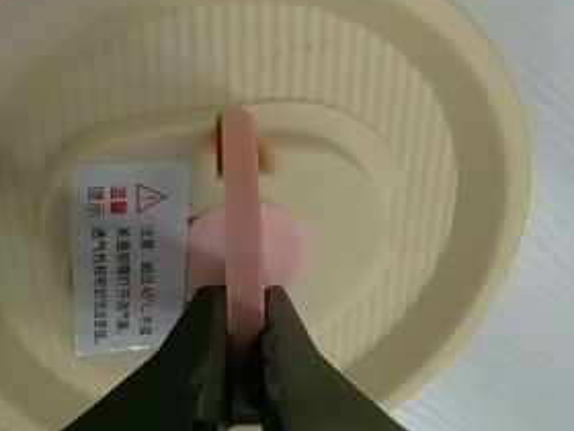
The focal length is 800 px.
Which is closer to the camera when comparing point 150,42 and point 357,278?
point 150,42

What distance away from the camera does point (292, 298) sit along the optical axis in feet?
0.514

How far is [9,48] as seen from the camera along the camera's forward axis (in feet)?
0.386

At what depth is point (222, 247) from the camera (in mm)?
144

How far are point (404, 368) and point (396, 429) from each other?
94mm

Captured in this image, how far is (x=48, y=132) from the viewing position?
0.127 m

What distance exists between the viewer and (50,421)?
155mm

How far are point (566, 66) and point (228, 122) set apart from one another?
0.126m

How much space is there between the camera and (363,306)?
16.7 centimetres

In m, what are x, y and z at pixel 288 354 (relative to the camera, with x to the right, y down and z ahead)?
(0.000, 0.019, 0.108)

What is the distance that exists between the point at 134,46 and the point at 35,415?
0.076m

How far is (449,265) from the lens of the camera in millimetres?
167

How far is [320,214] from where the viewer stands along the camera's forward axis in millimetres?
148

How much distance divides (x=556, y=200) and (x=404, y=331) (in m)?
0.095

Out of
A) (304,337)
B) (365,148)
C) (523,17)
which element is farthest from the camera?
(523,17)

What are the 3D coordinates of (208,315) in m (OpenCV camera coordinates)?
(-0.013, 0.016, 0.126)

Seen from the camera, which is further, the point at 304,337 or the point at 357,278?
the point at 357,278
